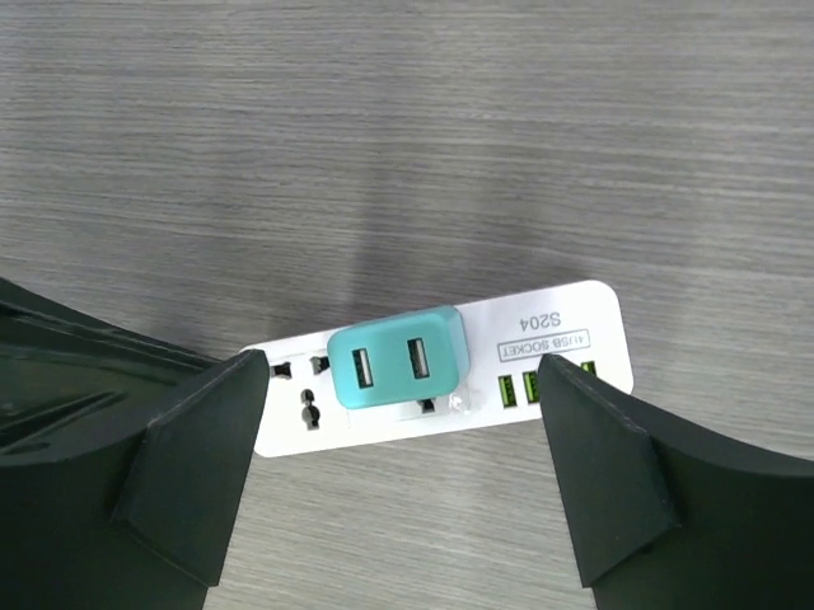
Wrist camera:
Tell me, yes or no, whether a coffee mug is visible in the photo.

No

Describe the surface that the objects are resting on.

A grey wood-grain surface

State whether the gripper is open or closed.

Open

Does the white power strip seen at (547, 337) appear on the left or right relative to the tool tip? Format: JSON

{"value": "right"}

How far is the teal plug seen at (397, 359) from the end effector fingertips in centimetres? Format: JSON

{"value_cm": 1.1}

